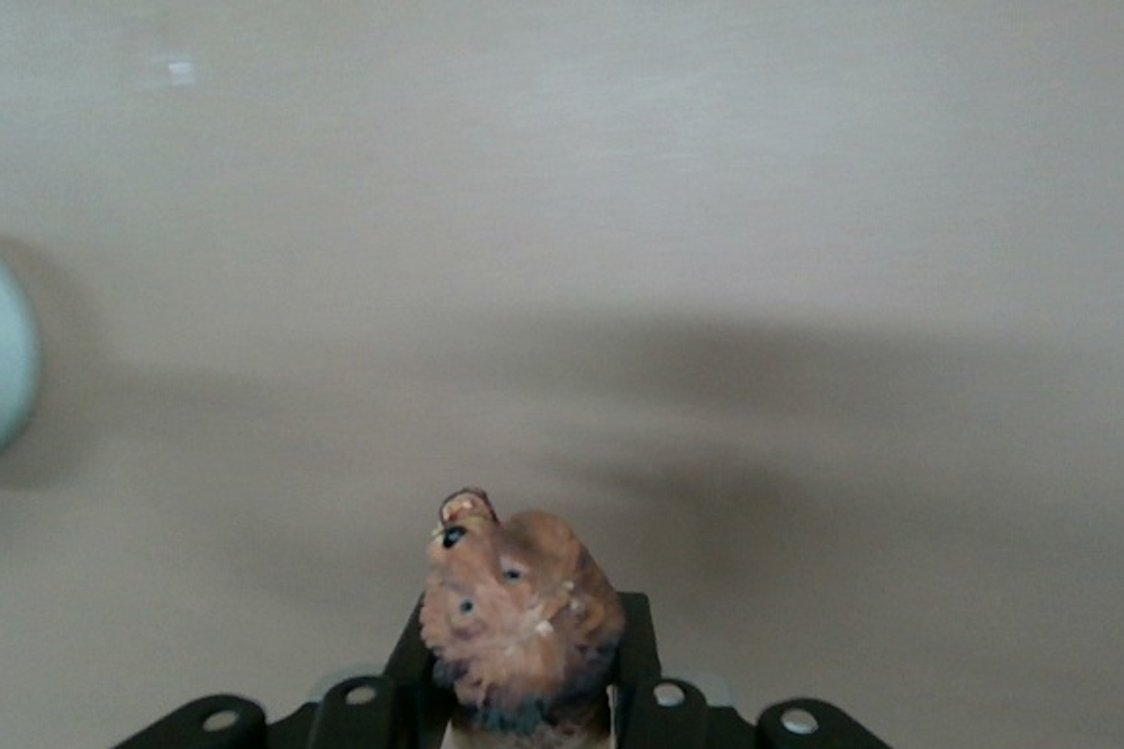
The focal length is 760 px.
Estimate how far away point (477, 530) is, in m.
0.138
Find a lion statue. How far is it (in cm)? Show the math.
Pixel: (514, 625)
Edge pixels: (425, 644), (613, 661)
Apparent size = sqrt((613 - 425)^2 + (661 - 644)^2) = 189 px
Physical size: about 3.3 cm
Distance from the camera = focal length * physical size / apparent size = 760 * 3.3 / 189 = 13.3 cm
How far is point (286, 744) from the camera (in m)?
0.111
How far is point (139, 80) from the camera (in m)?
0.302
